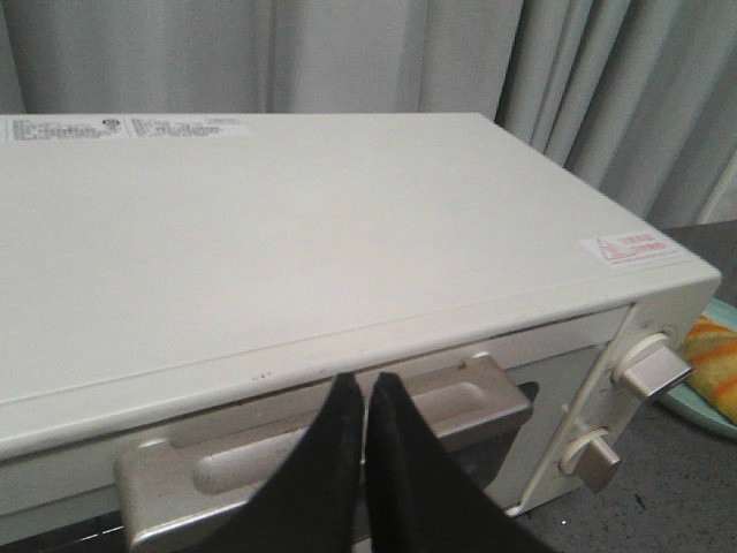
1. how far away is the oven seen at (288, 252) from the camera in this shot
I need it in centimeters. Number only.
22.6
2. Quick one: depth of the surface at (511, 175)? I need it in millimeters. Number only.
325
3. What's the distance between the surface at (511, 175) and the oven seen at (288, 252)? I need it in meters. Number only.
0.158
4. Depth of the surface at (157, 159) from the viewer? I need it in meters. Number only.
0.270
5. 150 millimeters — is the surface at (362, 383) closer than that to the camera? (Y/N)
Y
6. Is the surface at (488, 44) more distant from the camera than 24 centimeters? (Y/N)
Y
